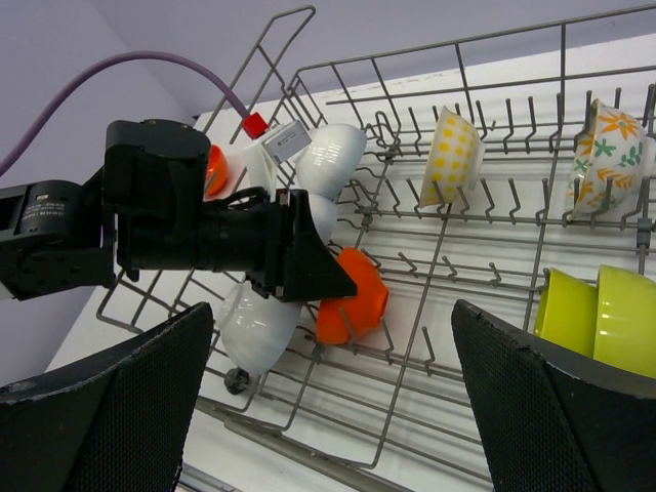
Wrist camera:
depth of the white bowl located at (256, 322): 427 millimeters
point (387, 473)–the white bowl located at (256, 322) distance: 199 millimeters
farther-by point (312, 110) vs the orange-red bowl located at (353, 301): 323 millimeters
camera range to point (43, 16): 751 millimeters
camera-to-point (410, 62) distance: 690 millimeters
